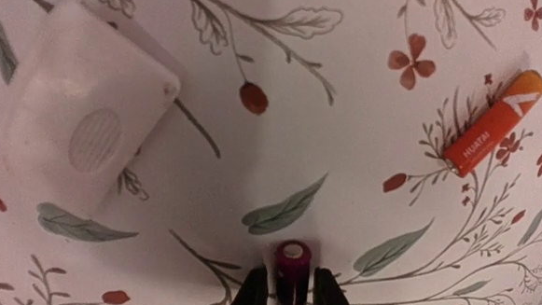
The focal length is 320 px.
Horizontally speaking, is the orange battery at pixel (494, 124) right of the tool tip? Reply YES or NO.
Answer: YES.
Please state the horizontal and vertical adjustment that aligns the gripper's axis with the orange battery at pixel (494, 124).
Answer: Right: 6.2 centimeters; up: 5.1 centimeters.
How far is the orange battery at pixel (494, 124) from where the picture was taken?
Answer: 8.2 centimeters.
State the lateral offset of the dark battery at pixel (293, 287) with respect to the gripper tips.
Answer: Right: 0.1 centimeters.
